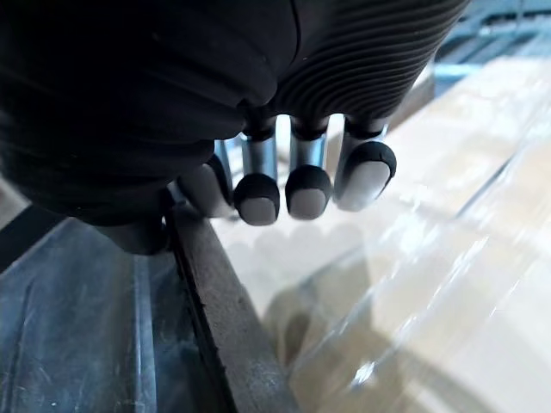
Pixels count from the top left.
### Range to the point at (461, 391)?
3.7 inches

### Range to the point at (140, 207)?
3.0 inches

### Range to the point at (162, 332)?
4.7 inches

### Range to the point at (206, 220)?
4.2 inches

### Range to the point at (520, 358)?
3.8 inches

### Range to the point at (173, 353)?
4.3 inches

